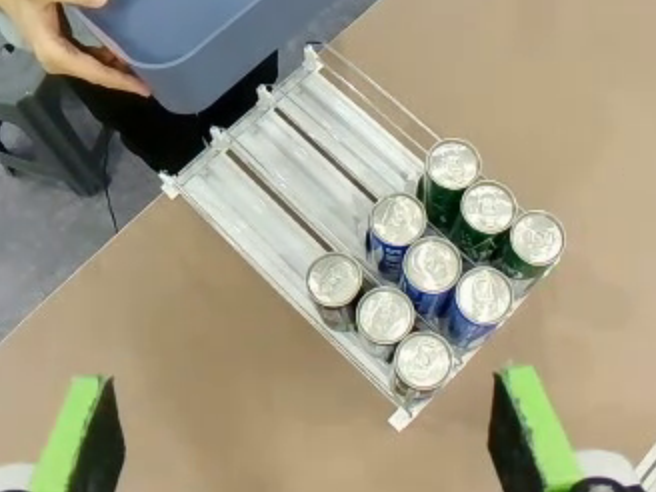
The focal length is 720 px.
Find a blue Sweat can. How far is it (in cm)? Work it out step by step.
Location: (431, 267)
Opposite edges: (403, 266), (453, 286)
Apparent size = √((453 - 403)² + (286 - 266)²) = 54 px
Actual size ≈ 4.7 cm
Depth = focal length × actual size / apparent size = 720 × 4.7 / 54 = 62.7 cm
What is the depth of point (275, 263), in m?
0.78
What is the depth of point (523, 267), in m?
0.63
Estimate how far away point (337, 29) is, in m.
1.98
